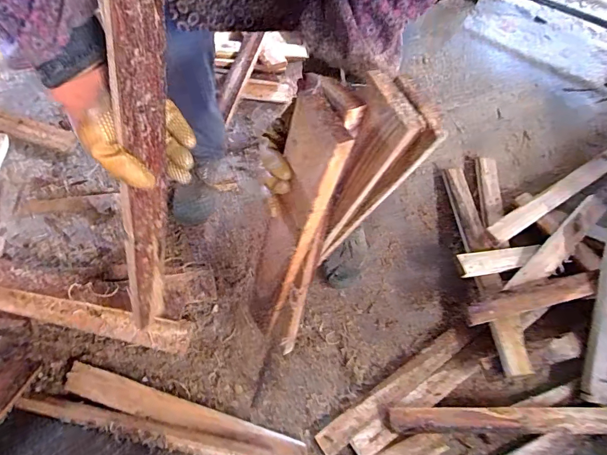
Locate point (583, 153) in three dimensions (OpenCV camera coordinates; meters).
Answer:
(0.753, -0.200, 1.052)

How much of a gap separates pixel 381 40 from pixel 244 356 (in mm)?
651

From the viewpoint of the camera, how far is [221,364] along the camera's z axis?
31.15 inches

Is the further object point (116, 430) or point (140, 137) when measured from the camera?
point (116, 430)

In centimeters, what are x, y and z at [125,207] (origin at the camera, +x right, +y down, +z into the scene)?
(-20.0, -2.3, 43.3)

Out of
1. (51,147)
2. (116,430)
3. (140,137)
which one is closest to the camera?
(140,137)

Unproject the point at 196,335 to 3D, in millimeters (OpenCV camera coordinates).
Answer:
(-226, 227, 812)

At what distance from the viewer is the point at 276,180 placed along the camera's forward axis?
0.394 m

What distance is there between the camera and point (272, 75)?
105.8cm

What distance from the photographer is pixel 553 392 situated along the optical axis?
795mm

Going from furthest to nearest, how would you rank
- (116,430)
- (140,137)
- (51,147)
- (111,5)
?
(51,147) → (116,430) → (140,137) → (111,5)

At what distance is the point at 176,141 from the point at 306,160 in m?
0.161

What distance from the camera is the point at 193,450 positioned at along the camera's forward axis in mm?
684

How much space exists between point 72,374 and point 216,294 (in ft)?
1.032

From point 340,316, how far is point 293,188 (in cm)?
50.4

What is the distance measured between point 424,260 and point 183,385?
1.918 ft

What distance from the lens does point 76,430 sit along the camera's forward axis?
2.226 feet

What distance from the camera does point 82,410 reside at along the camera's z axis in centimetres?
72.8

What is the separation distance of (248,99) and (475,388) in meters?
0.868

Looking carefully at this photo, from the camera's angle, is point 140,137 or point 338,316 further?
point 338,316

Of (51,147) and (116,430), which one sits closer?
(116,430)

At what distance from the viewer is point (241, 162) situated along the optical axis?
976mm

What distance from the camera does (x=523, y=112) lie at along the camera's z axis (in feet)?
3.562
